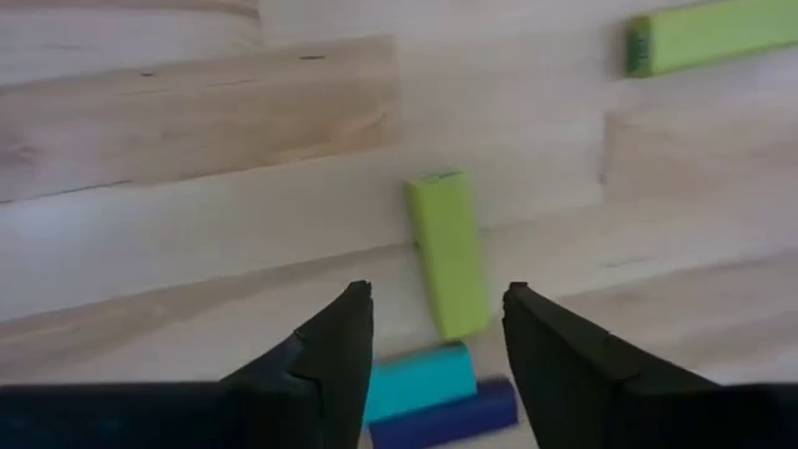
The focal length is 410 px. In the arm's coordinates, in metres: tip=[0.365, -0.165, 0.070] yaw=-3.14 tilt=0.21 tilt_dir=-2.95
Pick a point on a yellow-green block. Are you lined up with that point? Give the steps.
Yellow-green block: pixel (439, 192)
Going straight down, the gripper lands at: (389, 219)
Offset right in the image ~ 0.019 m
Offset up in the image ~ 0.014 m
Image right, in the arm's axes = (cos(yaw), sin(yaw)) = (cos(-3.14), sin(-3.14)) = (-1.000, -0.002)
Image up, in the arm's axes = (-sin(yaw), cos(yaw)) = (0.002, -1.000)
Move = offset right * image right + offset up * image up = 0.019 * (-1.000, -0.002) + 0.014 * (0.002, -1.000) = (-0.019, -0.014) m
New position = tip + move = (0.365, -0.165) + (-0.019, -0.014) = (0.346, -0.179) m
Length of the move = sqrt((-0.019)**2 + (-0.014)**2) = 0.024 m
Lined up (within 0.02 m)? 0.024 >= 0.02, so no
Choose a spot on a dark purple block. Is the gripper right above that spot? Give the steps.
Dark purple block: pixel (458, 419)
Going straight down, the gripper lands at: (389, 219)
Offset right in the image ~ 0.032 m
Offset up in the image ~ -0.103 m
Image right, in the arm's axes = (cos(yaw), sin(yaw)) = (cos(-3.14), sin(-3.14)) = (-1.000, -0.002)
Image up, in the arm's axes = (-sin(yaw), cos(yaw)) = (0.002, -1.000)
Move = offset right * image right + offset up * image up = 0.032 * (-1.000, -0.002) + (-0.103) * (0.002, -1.000) = (-0.032, 0.103) m
New position = tip + move = (0.365, -0.165) + (-0.032, 0.103) = (0.333, -0.062) m
Length of the move = sqrt((-0.032)**2 + 0.103**2) = 0.108 m
Lined up (within 0.02 m)? 0.108 >= 0.02, so no
